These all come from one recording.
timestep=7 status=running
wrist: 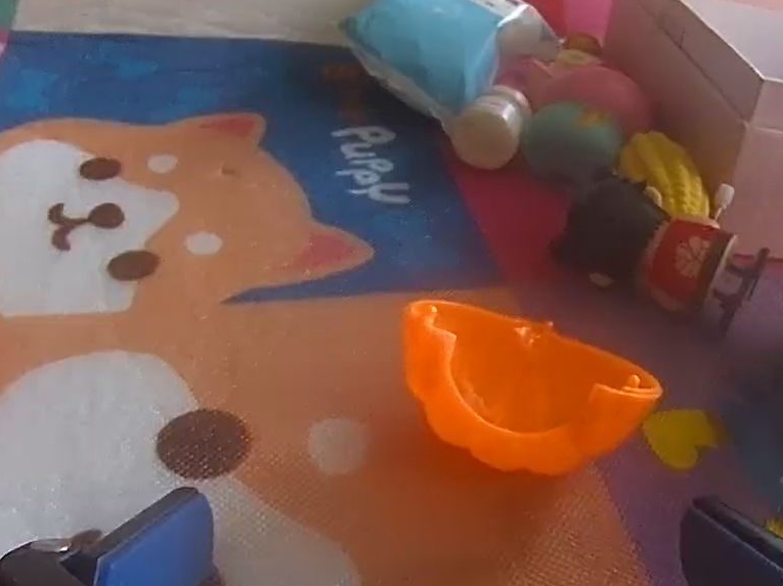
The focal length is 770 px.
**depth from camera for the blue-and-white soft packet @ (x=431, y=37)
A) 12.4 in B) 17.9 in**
A)

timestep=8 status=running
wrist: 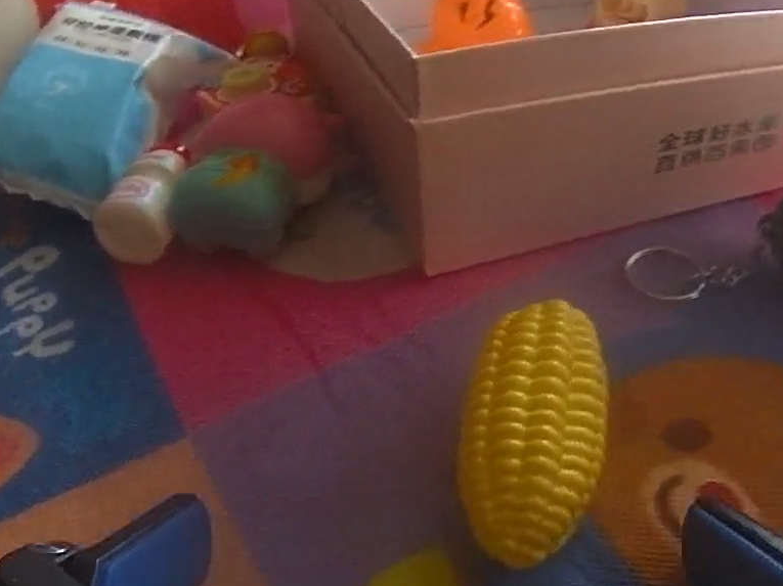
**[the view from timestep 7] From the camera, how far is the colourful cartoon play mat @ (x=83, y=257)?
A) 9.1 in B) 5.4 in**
A)

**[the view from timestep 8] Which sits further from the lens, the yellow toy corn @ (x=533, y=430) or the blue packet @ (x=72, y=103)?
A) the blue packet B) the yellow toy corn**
A)

